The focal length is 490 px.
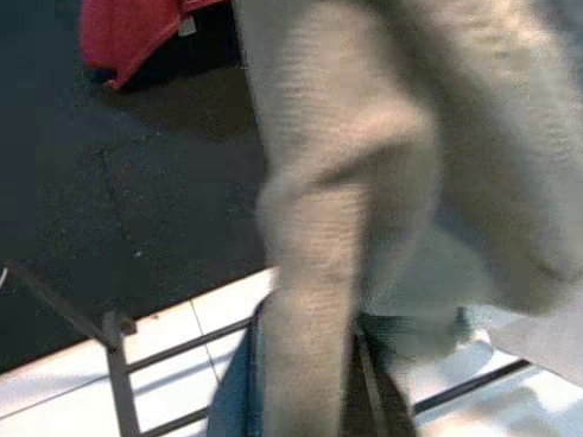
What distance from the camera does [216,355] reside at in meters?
0.83

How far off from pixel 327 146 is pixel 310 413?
34 millimetres

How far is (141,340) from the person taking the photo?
2.784 feet

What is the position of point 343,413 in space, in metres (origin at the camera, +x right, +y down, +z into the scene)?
(0.008, 0.030, 0.072)

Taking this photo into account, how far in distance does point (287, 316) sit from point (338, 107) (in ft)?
0.09

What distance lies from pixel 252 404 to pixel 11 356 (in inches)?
38.89

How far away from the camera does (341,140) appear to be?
0.06 m

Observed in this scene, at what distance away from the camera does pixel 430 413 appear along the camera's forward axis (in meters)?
0.77

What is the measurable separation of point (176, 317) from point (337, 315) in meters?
0.86

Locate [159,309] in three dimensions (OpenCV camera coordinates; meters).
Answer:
(-0.253, 0.174, 0.903)

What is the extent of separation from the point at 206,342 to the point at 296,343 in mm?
773

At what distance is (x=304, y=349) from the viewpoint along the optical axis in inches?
2.45

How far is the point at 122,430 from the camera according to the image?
2.335 feet

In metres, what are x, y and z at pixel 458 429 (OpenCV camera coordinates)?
(0.262, 0.331, 0.752)

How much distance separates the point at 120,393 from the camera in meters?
0.74

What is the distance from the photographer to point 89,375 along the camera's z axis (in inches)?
33.49

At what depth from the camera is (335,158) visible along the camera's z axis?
0.06 m
